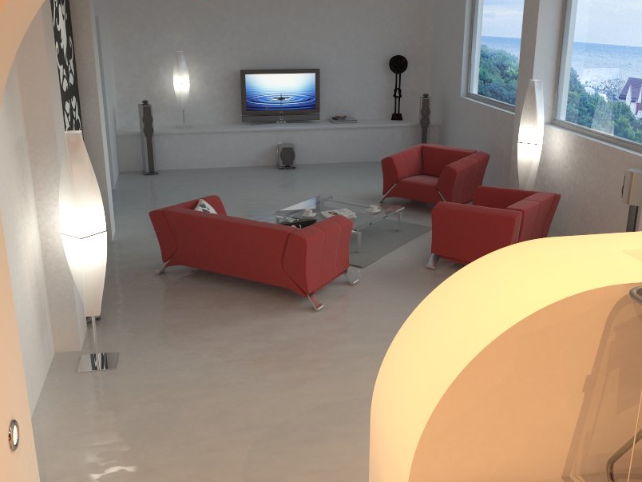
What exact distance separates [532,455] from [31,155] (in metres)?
4.10

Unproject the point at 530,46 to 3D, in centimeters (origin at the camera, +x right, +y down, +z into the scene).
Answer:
(256, -237, 860)

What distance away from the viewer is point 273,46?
39.7 ft

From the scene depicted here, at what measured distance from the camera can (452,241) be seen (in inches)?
285

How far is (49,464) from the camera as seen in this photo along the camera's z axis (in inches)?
168

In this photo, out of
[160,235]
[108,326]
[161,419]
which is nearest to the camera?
[161,419]

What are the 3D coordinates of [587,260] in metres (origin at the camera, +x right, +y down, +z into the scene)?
(0.96, 0.07, 2.55)

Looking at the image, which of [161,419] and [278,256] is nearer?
[161,419]

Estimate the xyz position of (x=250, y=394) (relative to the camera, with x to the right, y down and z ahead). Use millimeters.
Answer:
(-499, 1083, 5012)

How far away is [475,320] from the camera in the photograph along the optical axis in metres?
2.46

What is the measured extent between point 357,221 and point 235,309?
213 centimetres

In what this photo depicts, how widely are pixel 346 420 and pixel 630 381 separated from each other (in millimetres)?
2501

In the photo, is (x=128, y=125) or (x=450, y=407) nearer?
(x=450, y=407)

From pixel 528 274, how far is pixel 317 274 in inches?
158

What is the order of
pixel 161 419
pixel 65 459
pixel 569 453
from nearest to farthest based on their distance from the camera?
pixel 569 453 → pixel 65 459 → pixel 161 419

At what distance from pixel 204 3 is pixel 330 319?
742cm

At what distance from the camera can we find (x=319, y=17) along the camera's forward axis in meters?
12.1

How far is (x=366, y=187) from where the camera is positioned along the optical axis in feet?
35.0

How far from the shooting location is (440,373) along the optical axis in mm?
2417

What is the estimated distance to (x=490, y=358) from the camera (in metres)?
2.33

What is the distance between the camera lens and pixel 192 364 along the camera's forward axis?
17.8 ft

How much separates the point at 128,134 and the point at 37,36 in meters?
6.70

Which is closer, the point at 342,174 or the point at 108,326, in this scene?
the point at 108,326
